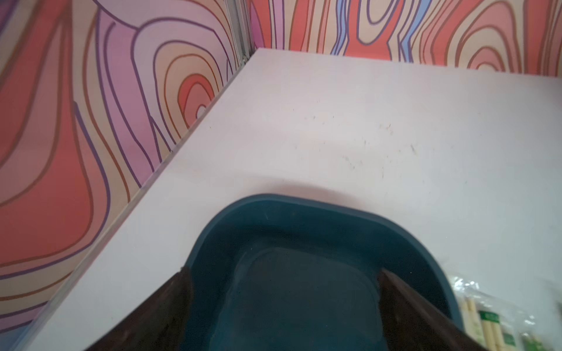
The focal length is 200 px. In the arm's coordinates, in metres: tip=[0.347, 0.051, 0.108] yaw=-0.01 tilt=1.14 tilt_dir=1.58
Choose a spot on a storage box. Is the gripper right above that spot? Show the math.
Storage box: pixel (304, 203)
Where the gripper would land: (287, 307)
Error right in the picture ≈ 0.016 m
Error up in the picture ≈ 0.058 m
Picture right, in the arm's axes = (cos(yaw), sin(yaw)) = (cos(-0.01), sin(-0.01)) = (1.000, -0.010)
Picture up, in the arm's axes = (-sin(yaw), cos(yaw)) = (0.010, 1.000)
Move = error right × picture right + error up × picture up = 0.016 × (1.000, -0.010) + 0.058 × (0.010, 1.000) = (0.017, 0.058) m
Goal = tip + move = (0.347, 0.051) + (0.017, 0.058) = (0.364, 0.109) m
Distance to move = √(0.017² + 0.058²) = 0.060 m
Lined up (within 0.02 m)? 0.060 ≥ 0.02, so no
